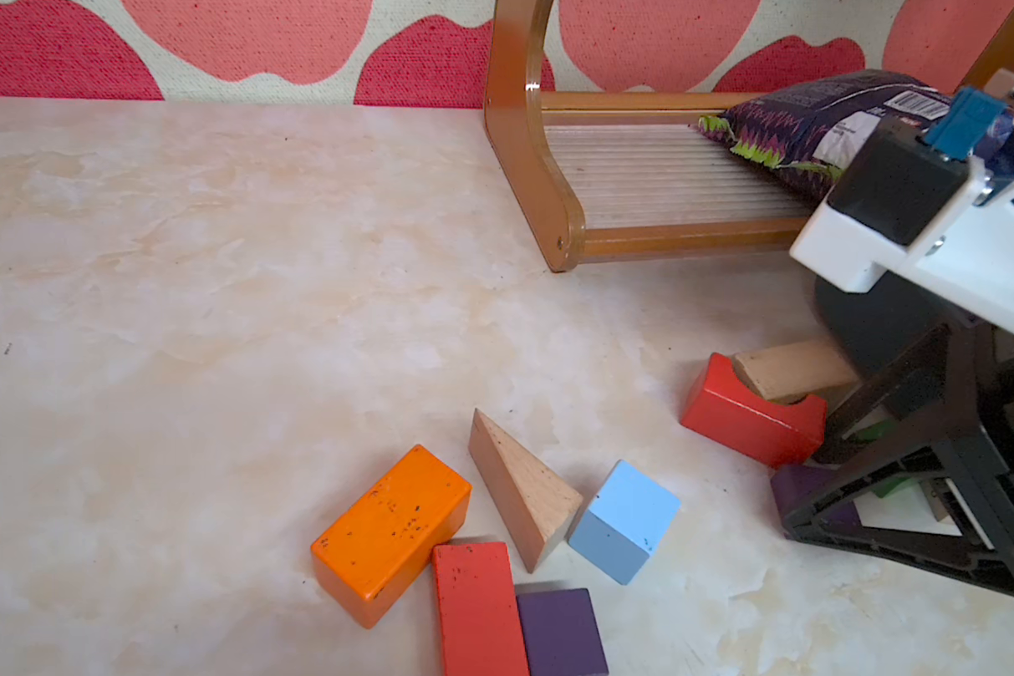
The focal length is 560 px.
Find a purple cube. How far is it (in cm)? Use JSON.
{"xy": [558, 614], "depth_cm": 21.0}
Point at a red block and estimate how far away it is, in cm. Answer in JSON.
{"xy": [480, 628], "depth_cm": 20.3}
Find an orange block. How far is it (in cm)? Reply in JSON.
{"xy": [374, 548], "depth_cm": 20.1}
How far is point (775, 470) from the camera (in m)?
0.281
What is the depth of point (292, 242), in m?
0.342
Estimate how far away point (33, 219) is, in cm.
32.7
